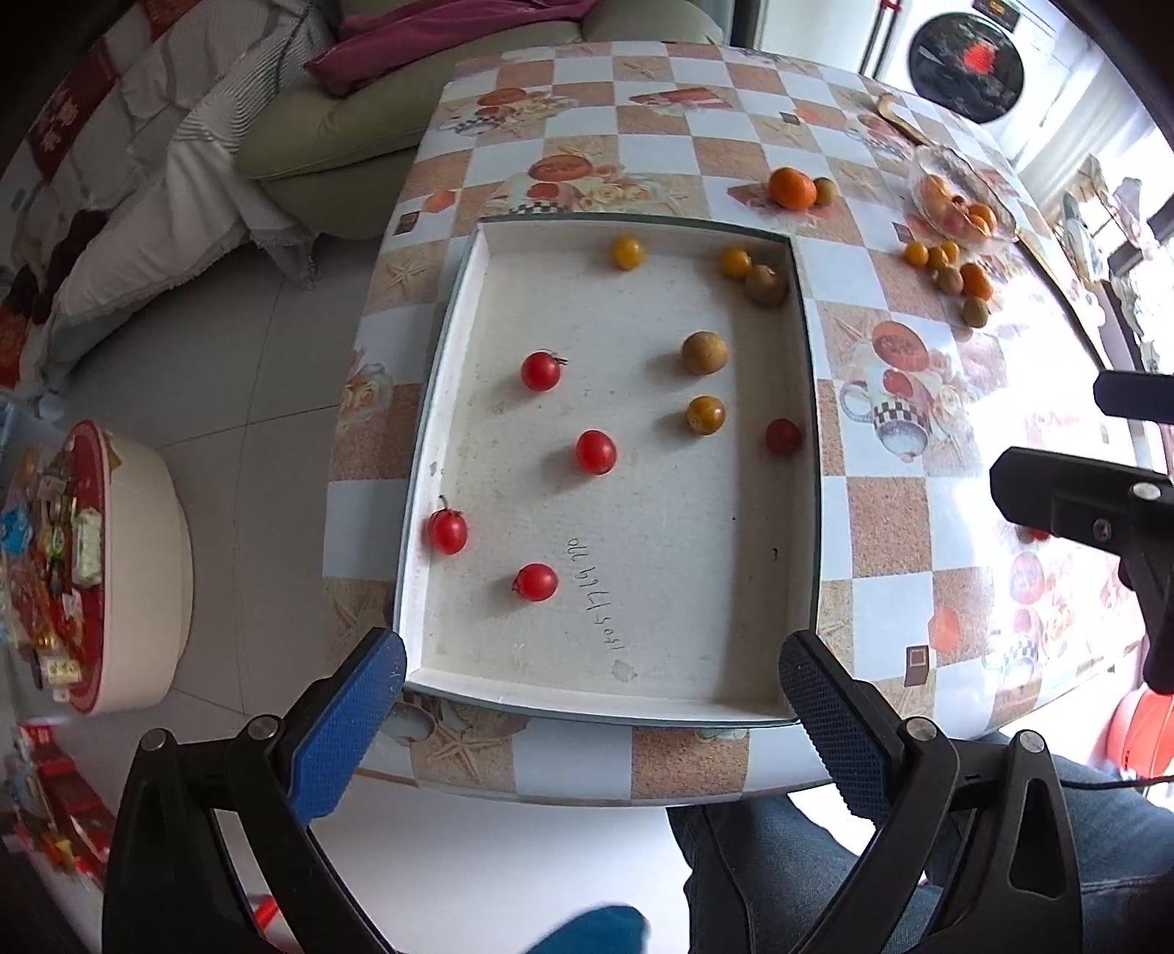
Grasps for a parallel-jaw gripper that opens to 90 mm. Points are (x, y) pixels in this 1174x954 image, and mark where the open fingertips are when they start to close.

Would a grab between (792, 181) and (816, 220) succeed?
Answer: Yes

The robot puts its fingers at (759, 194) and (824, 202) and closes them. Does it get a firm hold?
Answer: No

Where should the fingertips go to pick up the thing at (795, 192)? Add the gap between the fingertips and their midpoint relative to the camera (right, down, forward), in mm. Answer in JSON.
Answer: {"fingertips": [[755, 175], [842, 219]], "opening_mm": 79, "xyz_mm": [169, -248, 277]}

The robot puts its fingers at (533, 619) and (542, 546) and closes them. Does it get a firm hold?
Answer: Yes

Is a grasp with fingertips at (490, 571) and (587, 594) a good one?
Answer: Yes

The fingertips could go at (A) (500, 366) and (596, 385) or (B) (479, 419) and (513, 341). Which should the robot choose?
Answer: A

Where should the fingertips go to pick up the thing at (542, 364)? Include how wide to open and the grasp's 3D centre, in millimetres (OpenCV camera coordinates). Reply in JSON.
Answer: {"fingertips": [[509, 393], [585, 365]], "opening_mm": 48, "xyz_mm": [-26, -72, 259]}

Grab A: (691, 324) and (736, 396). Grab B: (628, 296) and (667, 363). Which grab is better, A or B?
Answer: A

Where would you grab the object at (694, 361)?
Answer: [[663, 350], [739, 379]]

